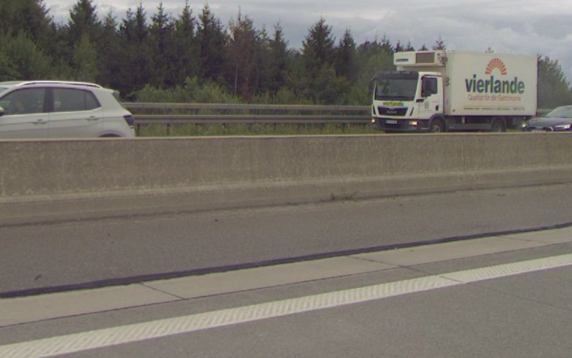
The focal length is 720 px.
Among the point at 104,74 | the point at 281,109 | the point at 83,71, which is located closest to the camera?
the point at 281,109

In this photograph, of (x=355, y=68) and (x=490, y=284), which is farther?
(x=355, y=68)

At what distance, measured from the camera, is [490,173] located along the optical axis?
43.4 ft

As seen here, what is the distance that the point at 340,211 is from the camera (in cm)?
964

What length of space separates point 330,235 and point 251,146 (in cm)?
221

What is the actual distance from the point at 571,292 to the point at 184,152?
14.9ft

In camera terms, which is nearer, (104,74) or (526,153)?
(526,153)

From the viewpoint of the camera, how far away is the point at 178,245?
7.13m

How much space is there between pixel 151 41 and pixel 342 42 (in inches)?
1040

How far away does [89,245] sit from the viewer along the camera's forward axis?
6.73 m

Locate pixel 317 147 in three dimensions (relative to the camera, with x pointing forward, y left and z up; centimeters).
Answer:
(1069, -43, 44)

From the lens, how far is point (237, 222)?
8308 mm

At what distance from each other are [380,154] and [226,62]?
197ft

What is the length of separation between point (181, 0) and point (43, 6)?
13466 millimetres

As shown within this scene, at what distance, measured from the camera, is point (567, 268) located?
289 inches

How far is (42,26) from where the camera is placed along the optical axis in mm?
49689

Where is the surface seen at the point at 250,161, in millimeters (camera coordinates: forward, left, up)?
(9859, 501, 221)

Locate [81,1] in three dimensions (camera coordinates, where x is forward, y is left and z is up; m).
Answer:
(64.14, 18.92, 15.71)

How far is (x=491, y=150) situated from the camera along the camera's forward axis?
525 inches

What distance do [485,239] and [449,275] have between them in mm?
2009

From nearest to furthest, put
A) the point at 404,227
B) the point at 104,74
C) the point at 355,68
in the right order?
the point at 404,227, the point at 104,74, the point at 355,68

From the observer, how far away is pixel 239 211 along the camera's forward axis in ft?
29.1

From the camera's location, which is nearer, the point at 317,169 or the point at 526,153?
the point at 317,169
